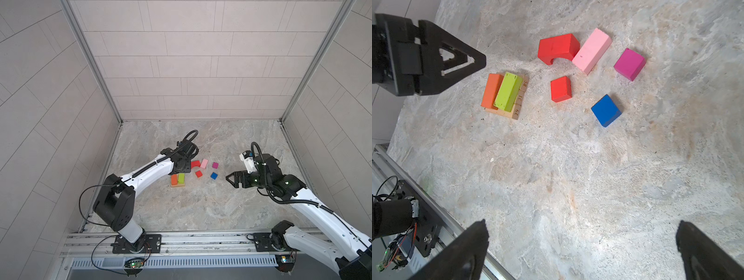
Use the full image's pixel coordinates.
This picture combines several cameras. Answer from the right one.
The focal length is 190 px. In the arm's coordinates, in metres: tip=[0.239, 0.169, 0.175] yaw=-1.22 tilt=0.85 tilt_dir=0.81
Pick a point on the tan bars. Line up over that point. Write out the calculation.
Tan bars: pixel (520, 99)
Where the gripper would land: (639, 201)
Offset right in the image: about -0.194 m
Offset up in the image: about 0.156 m
Image right, in the arm's axes = (cos(yaw), sin(yaw)) = (cos(-1.22), sin(-1.22)) = (0.344, -0.939)
Image up, in the arm's axes = (-sin(yaw), cos(yaw)) = (0.939, 0.344)
Move = offset right * image right + offset up * image up = -0.194 * (0.344, -0.939) + 0.156 * (0.939, 0.344) = (0.080, 0.236) m
Goal = tip + move = (0.239, 0.169) + (0.080, 0.236) = (0.319, 0.405) m
Length of the move = sqrt(0.080^2 + 0.236^2) = 0.249 m
Lined up before the move (within 0.02 m)? 0.249 >= 0.02, so no
